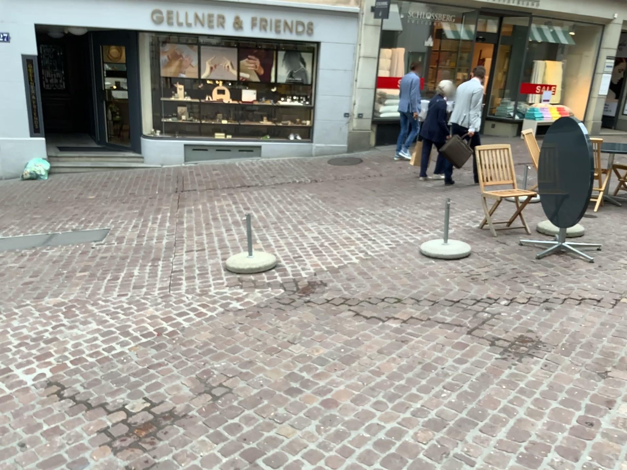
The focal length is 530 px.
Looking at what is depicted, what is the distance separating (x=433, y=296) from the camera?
3.98 m

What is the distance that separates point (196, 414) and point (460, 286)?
2423mm

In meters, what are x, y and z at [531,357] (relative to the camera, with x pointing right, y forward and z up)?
(1.28, 3.01, -0.70)

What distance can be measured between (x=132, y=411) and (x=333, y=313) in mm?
1562

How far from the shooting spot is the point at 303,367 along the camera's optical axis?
2.98 metres

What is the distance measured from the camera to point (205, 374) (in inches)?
116

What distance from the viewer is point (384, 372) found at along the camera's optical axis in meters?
2.90

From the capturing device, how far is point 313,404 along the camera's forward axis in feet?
8.57

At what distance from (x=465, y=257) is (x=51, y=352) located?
136 inches

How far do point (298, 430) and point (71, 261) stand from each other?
3.47 m

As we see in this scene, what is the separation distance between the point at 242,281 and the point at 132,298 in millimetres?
884

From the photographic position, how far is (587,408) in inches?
99.3

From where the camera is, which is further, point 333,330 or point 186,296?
point 186,296

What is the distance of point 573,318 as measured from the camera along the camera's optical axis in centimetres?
354

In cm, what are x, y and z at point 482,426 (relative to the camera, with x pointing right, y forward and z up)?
(80, 241, -87)

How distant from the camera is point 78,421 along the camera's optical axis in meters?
2.55

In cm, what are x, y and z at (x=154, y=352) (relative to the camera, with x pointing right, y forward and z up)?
(-94, 321, -72)

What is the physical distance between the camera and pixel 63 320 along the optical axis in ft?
12.2

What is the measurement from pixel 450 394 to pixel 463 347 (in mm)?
542
